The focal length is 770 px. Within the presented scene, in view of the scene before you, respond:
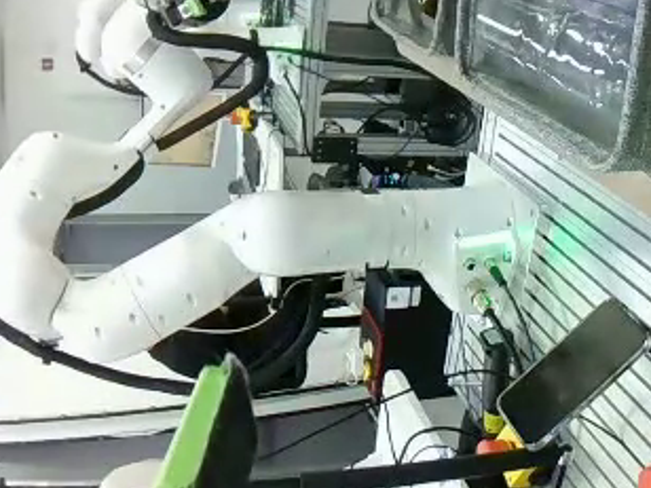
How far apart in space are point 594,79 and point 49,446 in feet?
10.856

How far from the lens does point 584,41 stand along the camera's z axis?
55.6cm

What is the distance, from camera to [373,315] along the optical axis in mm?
2389

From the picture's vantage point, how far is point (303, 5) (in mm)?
2417

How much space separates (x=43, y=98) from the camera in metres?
5.628

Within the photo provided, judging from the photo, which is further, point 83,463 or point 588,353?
point 83,463

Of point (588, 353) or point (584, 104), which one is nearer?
point (584, 104)

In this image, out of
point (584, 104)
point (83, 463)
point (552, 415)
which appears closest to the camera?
point (584, 104)

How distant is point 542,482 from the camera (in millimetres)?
956

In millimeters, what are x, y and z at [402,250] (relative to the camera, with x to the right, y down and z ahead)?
(104, 9, 1034)

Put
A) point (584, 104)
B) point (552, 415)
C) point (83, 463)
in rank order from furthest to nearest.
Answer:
point (83, 463) > point (552, 415) > point (584, 104)

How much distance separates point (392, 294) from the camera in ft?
7.566

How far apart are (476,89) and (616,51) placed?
0.448 ft

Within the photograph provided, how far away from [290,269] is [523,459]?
0.385m

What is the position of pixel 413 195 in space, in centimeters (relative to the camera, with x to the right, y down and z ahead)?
(12.0, -6.6, 104.6)

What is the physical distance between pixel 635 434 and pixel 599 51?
18.18 inches

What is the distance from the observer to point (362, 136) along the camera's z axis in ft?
8.019

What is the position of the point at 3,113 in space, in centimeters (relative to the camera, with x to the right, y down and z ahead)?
(-253.6, -96.0, 557.2)

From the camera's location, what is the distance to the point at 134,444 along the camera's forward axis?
343.0cm

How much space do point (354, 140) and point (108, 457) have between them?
6.302 ft

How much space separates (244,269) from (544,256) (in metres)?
0.392

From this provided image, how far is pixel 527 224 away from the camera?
101.6cm
